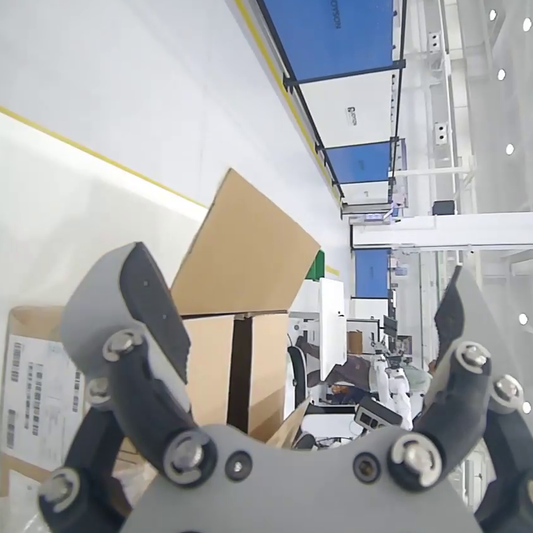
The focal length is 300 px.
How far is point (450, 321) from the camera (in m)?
0.103
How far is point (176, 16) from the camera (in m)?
1.440
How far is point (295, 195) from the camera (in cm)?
340.0
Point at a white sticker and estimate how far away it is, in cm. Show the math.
Location: (43, 389)
Edges: (37, 465), (48, 340)
Size in pixels = √((48 − 37)² + (465 − 340)²) = 125 px
Actual size ≈ 8.9 cm
Depth = focal length × actual size ÷ size in pixels = 300 × 8.9 ÷ 125 = 21.4 cm
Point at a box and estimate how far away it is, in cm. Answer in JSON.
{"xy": [246, 263], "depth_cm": 30.8}
